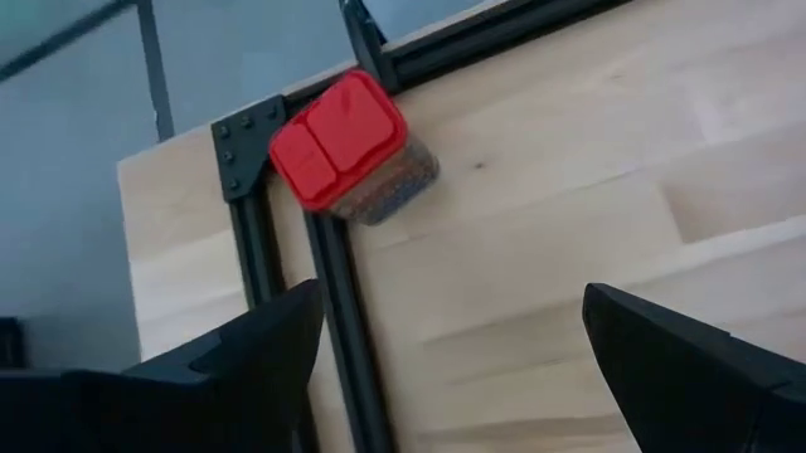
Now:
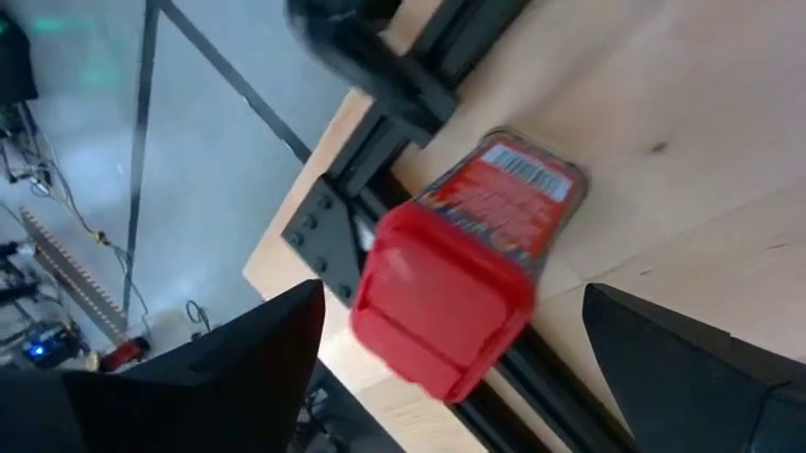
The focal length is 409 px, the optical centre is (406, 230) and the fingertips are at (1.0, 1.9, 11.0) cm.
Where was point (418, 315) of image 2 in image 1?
[334, 128]
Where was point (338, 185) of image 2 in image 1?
[289, 108]
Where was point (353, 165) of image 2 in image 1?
[308, 101]
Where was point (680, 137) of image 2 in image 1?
[500, 160]
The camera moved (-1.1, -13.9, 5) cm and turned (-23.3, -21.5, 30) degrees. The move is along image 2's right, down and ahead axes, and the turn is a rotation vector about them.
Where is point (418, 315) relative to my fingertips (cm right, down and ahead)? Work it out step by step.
Same point in image 1: (334, 128)
Lens distortion: small
Without the rotation = (334, 128) rotated by (23.3, 21.5, -30) degrees = (387, -49)
Parallax in y = -49 − 315 = -364 px
Pixels from centre = -49 − 230 = -279 px
Depth = (focal length × move down − pixels from centre × move ahead) ÷ parallax = (409 × (-13.9) − (-279) × 5) ÷ (-364) = (-5685.1 − (-1395)) ÷ (-364) = -4290.1 ÷ (-364) = 11.8 cm
Right of the camera = (x − centre x) × depth ÷ focal length = (418 − 406) × 11.8 ÷ 409 = 0.3 cm
Down from the camera = (y − centre y) × depth ÷ focal length = (315 − 230) × 11.8 ÷ 409 = 2.5 cm
From the fingertips = (right, down, depth) − fingertips = (0.3, 2.5, 11.8) − (1.0, 1.9, 11.0) = (-0.7, 0.6, 0.8) cm
Is that point where the fingertips would close? maybe
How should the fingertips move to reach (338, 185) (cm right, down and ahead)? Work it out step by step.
Same point in image 1: (289, 108)
Lens distortion: small
Without the rotation = (289, 108) rotated by (23.3, 21.5, -30) degrees = (336, -35)
Parallax in y = -35 − 185 = -220 px
Pixels from centre = -35 − 230 = -265 px
Depth = (focal length × move down − pixels from centre × move ahead) ÷ parallax = (409 × (-13.9) − (-265) × 5) ÷ (-220) = (-5685.1 − (-1325)) ÷ (-220) = -4360.1 ÷ (-220) = 19.8 cm
Right of the camera = (x − centre x) × depth ÷ focal length = (338 − 406) × 19.8 ÷ 409 = -3.3 cm
Down from the camera = (y − centre y) × depth ÷ focal length = (185 − 230) × 19.8 ÷ 409 = -2.2 cm
From the fingertips = (right, down, depth) − fingertips = (-3.3, -2.2, 19.8) − (1.0, 1.9, 11.0) = (-4.3, -4.1, 8.8) cm
Is that point where the fingertips would close? no
